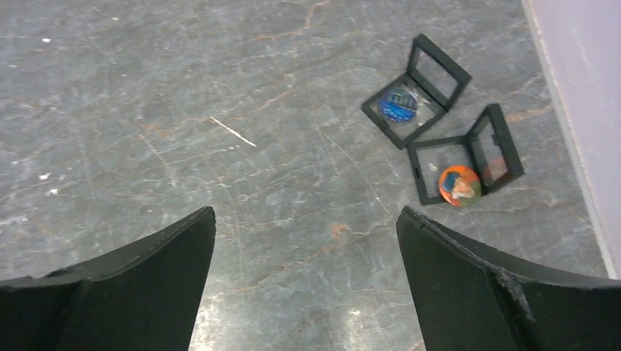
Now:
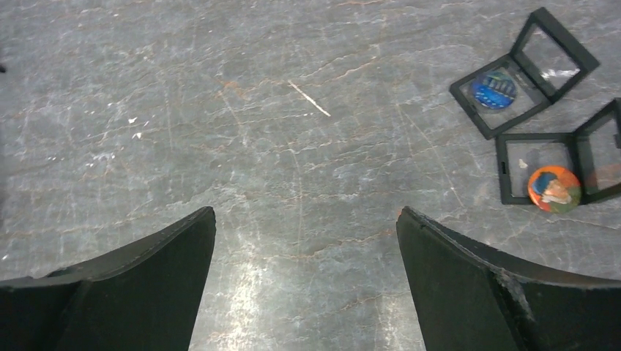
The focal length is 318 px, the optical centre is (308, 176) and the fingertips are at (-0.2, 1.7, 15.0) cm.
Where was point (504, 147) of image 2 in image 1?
[415, 154]
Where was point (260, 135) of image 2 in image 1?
[188, 174]
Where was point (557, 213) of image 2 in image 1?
[466, 206]
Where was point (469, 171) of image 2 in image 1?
[389, 180]
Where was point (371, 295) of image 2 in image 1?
[319, 313]
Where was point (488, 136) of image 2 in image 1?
[400, 146]
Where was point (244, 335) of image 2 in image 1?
out of view
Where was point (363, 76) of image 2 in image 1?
[282, 104]
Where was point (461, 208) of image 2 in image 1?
[388, 215]
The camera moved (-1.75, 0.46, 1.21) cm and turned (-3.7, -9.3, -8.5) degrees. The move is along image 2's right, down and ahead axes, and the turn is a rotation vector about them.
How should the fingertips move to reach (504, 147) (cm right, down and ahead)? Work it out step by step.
Same point in image 1: (415, 154)
Lens distortion: small, but the point shifts too little to triangulate reliably
Estimated depth ≈ 30.6 cm
Right of the camera ≈ 19.1 cm
Down from the camera ≈ -2.9 cm
From the fingertips = (right, down, depth) − fingertips = (19.1, -2.9, 30.6) − (-0.2, 1.7, 15.0) = (19.3, -4.6, 15.6) cm
Between the fingers? no
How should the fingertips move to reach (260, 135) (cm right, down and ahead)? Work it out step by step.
Same point in image 1: (188, 174)
Lens distortion: small
Without the rotation = (188, 174) rotated by (3.7, 9.3, 8.5) degrees = (247, 141)
Disparity in x = 247 − 260 = -13 px
Pixels from centre = 247 − 308 = -61 px
Depth = (focal length × move right − pixels from centre × move ahead) ÷ disparity = (318 × (-1.75) − (-61) × 1.21) ÷ (-13) = (-556.5 − (-73.81)) ÷ (-13) = -482.69 ÷ (-13) = 37.1 cm
Right of the camera = (x − centre x) × depth ÷ focal length = (260 − 308) × 37.1 ÷ 318 = -5.6 cm
Down from the camera = (y − centre y) × depth ÷ focal length = (135 − 176) × 37.1 ÷ 318 = -4.8 cm
From the fingertips = (right, down, depth) − fingertips = (-5.6, -4.8, 37.1) − (-0.2, 1.7, 15.0) = (-5.4, -6.5, 22.1) cm
Between the fingers? no
